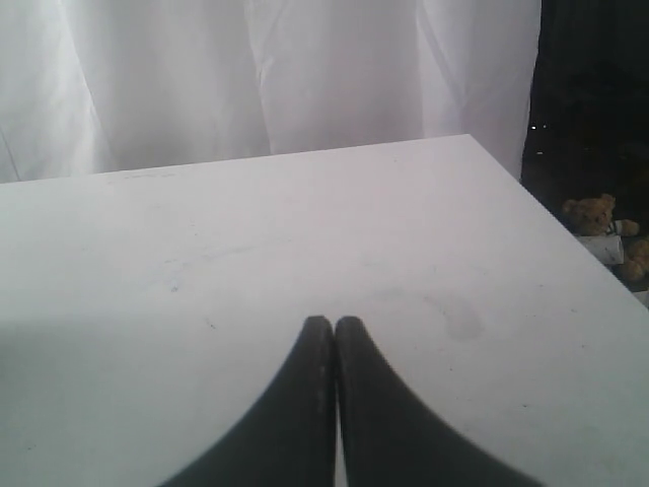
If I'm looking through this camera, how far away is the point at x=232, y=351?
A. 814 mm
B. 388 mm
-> B. 388 mm
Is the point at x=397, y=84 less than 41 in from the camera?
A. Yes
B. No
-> A. Yes
